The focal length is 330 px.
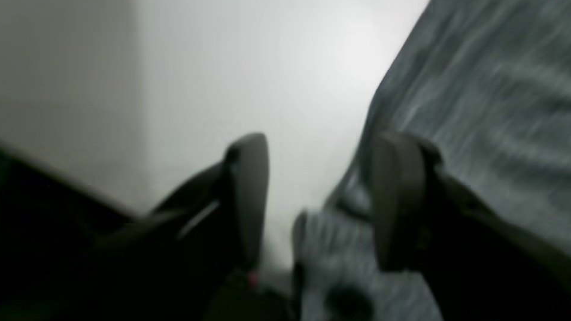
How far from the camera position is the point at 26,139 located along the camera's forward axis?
0.528ft

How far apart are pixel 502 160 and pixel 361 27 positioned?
12.2 centimetres

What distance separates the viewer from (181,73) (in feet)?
0.568

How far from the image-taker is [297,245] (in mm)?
172

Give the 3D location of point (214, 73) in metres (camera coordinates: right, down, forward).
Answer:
(-0.036, -0.044, 0.176)

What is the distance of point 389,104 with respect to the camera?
7.38 inches

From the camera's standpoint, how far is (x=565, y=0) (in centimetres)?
21.3

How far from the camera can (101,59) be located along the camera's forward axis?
16.9cm

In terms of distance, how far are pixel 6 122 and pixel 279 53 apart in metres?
0.130

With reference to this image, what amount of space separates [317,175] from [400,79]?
0.077 meters

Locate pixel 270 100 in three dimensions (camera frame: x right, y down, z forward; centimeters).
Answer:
(-0.7, -3.2, 17.8)

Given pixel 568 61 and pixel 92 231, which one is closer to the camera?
pixel 92 231

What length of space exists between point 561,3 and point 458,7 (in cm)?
8.9

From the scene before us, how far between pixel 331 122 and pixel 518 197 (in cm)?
13.3

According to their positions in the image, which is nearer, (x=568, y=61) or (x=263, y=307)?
(x=263, y=307)

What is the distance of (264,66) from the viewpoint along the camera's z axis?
0.179 metres

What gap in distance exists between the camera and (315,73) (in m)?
0.183

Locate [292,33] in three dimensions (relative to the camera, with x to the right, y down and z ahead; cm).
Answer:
(0.5, -7.0, 18.3)

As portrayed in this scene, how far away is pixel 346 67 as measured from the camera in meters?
0.186
